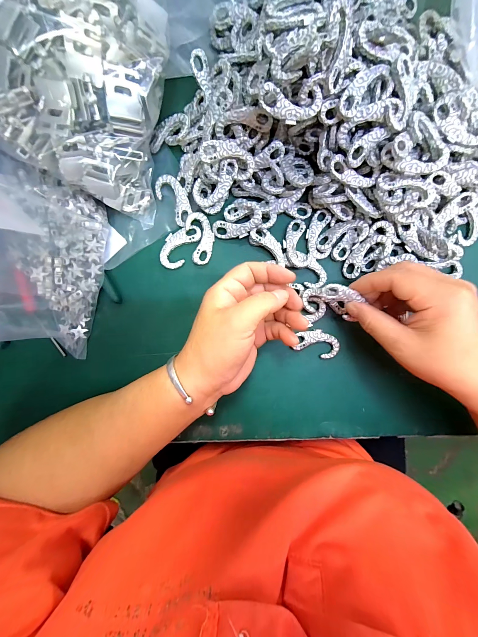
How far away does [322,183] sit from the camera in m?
0.237

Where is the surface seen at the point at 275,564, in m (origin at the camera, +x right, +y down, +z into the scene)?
(0.021, 0.144, 0.151)

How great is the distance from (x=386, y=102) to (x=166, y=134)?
0.191 metres

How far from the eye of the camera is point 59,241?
235 millimetres

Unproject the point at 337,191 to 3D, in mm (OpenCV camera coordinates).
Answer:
(94, -121, 246)

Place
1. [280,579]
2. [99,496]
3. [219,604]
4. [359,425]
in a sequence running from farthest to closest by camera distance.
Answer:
[359,425] → [99,496] → [280,579] → [219,604]

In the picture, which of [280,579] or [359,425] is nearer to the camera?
[280,579]

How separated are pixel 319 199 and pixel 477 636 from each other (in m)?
0.291

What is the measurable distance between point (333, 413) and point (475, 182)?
0.815 ft

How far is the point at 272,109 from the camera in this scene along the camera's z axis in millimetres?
201

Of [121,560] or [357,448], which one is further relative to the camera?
[357,448]

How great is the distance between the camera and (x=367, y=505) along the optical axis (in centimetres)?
19.0

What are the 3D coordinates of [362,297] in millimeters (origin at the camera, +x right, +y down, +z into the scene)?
(111, -19, 233)

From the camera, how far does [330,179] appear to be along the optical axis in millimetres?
235

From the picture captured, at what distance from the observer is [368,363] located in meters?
0.270

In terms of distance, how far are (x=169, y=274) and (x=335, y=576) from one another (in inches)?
10.18

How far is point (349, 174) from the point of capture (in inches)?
8.97

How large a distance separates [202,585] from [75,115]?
0.314 m

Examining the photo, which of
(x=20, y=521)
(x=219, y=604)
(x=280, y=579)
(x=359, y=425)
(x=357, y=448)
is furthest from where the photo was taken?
(x=357, y=448)

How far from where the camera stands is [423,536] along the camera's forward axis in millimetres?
170

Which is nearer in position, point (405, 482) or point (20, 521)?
point (20, 521)

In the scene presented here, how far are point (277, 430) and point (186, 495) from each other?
0.108m

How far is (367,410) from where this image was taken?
10.56 inches
